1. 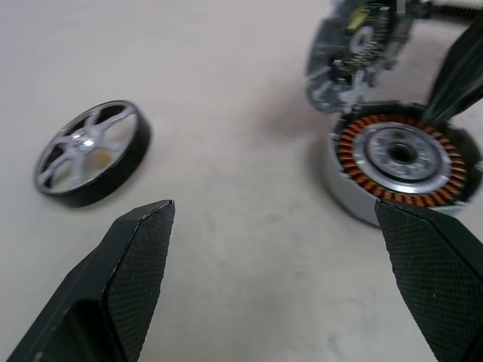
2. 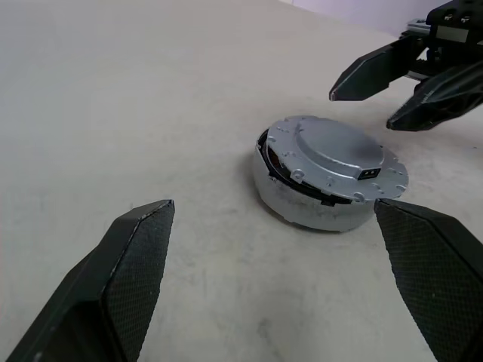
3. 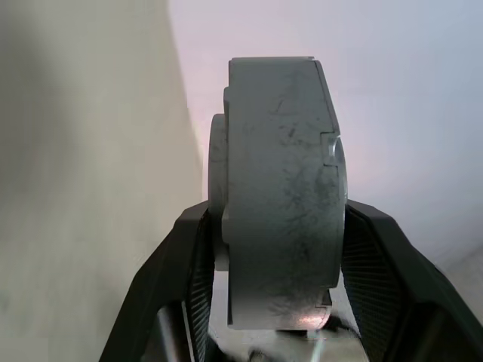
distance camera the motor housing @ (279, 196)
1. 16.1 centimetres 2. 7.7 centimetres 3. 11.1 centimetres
2.
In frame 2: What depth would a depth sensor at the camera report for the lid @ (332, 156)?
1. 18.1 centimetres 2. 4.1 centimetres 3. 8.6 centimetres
1.
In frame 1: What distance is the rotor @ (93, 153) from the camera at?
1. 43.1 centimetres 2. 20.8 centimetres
2.
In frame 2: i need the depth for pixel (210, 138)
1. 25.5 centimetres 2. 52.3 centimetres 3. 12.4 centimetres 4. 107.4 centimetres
1.
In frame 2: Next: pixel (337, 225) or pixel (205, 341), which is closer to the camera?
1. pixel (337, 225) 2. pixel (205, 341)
2.
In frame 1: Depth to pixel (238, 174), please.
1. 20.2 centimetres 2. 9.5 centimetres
1.
